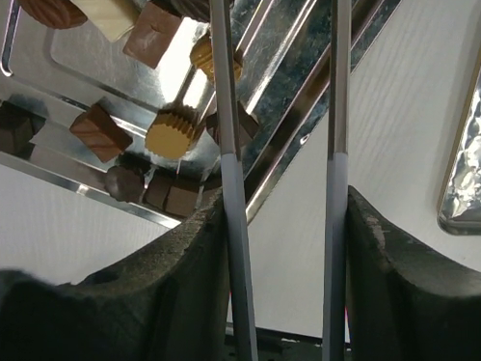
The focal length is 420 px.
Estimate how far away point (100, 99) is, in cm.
27.5
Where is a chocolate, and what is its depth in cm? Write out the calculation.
Pixel: (94, 127)
Endpoints: (81, 114), (120, 153)
Apparent size = sqrt((120 - 81)^2 + (153 - 114)^2) = 55 px
Actual size ≈ 3.5 cm
Distance from the camera = focal length * actual size / apparent size = 420 * 3.5 / 55 = 26.7 cm
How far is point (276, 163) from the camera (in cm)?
29.7
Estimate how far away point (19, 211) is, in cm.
33.0
